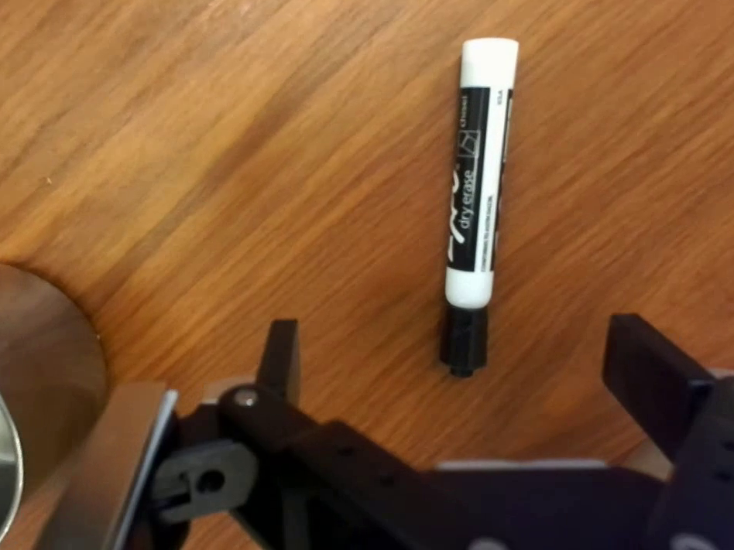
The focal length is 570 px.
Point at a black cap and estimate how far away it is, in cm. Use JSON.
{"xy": [465, 324], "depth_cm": 21.6}
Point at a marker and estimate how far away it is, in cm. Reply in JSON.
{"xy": [485, 65], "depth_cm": 19.4}
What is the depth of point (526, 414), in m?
0.236
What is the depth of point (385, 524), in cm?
7.5
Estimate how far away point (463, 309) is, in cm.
21.6
